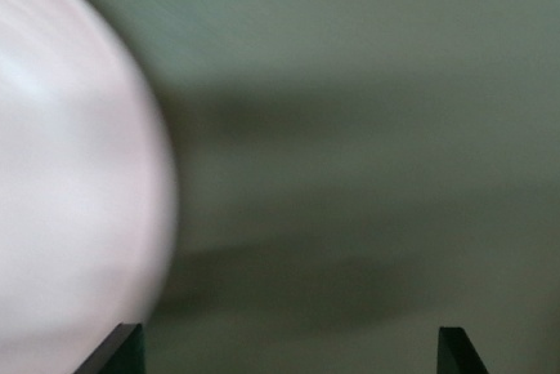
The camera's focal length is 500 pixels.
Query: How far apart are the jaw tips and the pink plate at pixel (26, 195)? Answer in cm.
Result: about 12.1 centimeters
